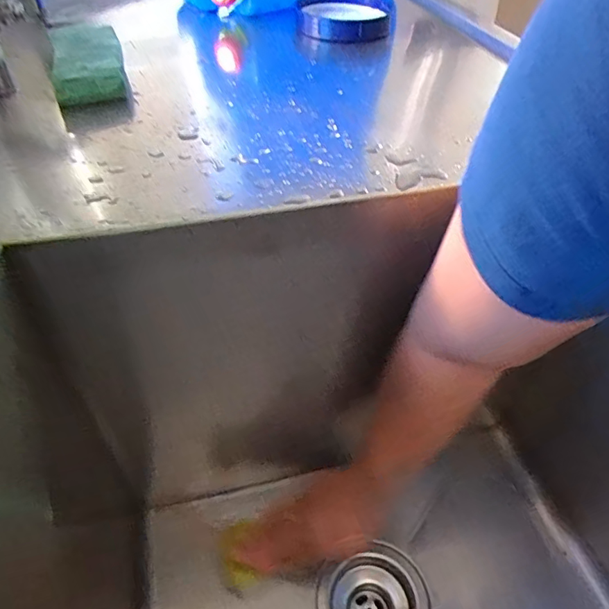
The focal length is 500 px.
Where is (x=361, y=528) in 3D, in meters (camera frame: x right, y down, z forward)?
(0.059, 0.230, 0.509)

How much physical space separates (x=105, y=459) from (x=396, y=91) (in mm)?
1032

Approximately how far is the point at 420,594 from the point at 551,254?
0.45 m

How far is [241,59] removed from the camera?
0.64 m

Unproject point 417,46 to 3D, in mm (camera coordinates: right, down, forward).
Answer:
(252, -574, 1100)

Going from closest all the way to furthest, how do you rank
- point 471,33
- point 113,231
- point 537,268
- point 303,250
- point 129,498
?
point 537,268, point 113,231, point 303,250, point 129,498, point 471,33

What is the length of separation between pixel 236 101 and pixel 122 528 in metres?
0.48

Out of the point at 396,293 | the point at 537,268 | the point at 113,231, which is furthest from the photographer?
the point at 396,293

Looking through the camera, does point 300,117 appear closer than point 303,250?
No

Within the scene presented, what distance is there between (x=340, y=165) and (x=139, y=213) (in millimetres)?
152

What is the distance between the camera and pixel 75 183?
13.78 inches

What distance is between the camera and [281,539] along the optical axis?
510mm

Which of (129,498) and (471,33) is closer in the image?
(129,498)

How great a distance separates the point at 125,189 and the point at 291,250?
0.409 ft

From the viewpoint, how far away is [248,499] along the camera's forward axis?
57.3 cm

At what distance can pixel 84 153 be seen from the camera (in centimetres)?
38.2

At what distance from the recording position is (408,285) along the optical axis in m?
0.42

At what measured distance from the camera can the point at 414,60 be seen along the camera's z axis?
1136 mm

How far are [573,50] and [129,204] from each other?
0.27 meters

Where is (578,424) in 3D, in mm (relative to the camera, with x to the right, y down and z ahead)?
(425, 187, 770)

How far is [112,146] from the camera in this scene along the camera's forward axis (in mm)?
393

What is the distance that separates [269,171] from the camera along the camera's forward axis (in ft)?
1.20

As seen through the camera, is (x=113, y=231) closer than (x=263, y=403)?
Yes
